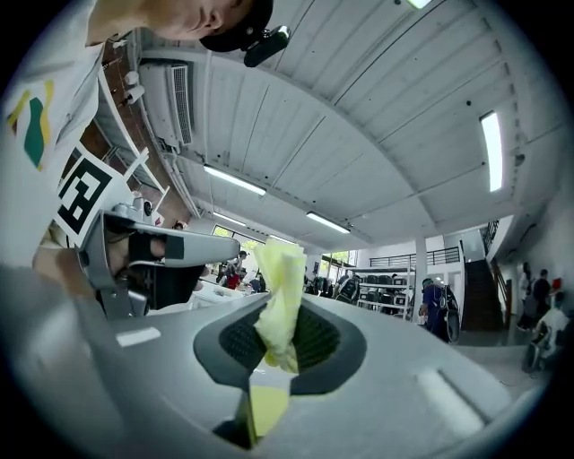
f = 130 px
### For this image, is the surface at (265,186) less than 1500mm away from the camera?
no

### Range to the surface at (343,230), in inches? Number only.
114.4

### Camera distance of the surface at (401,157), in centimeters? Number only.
130.4

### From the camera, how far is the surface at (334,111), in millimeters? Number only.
1015

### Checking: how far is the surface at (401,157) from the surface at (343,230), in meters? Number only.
1.892

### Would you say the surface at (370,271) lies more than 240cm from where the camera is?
yes

